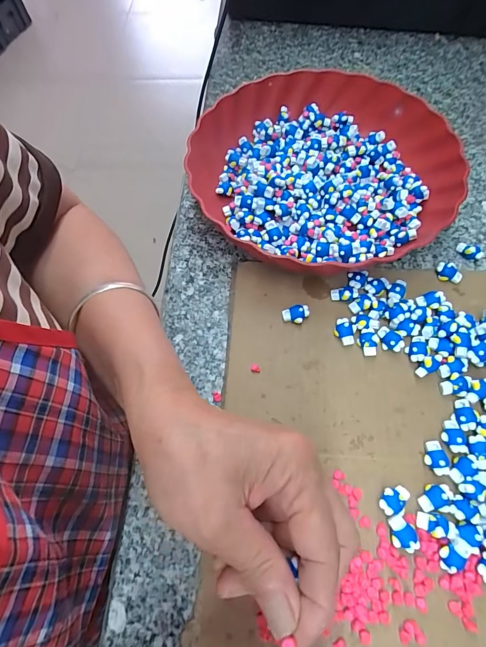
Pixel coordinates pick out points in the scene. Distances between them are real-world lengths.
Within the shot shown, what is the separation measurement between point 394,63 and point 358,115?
0.639 ft

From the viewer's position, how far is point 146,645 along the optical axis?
0.22 meters

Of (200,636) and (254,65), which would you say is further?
(254,65)

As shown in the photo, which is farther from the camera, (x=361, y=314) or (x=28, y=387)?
(x=361, y=314)

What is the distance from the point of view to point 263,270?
12.96 inches

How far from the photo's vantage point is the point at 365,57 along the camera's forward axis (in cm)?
51.2

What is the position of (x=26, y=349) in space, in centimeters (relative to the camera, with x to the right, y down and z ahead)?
(-10.2, 1.2, 16.9)

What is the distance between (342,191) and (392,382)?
174mm

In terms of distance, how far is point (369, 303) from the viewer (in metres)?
0.30

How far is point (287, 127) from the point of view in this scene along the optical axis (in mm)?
377

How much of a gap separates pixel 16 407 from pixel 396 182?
0.34 m

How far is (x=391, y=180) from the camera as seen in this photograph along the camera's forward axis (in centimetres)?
33.7

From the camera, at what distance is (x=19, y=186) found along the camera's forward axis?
0.22 m

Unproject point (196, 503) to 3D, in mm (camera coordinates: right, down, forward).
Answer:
(-20, 76, 151)

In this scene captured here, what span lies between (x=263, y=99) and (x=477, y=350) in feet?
1.05

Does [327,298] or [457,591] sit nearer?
[457,591]

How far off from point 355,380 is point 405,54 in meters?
0.51

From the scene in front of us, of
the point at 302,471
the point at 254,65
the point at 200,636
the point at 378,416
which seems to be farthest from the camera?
the point at 254,65

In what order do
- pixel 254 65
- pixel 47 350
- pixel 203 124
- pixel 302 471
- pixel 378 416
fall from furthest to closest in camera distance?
1. pixel 254 65
2. pixel 203 124
3. pixel 378 416
4. pixel 47 350
5. pixel 302 471

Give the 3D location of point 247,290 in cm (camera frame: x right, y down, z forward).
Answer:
(0.4, -2.9, 32.0)

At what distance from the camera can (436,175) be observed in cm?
34.7

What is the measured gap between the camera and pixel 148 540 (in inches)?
9.49

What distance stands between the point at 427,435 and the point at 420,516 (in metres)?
0.06
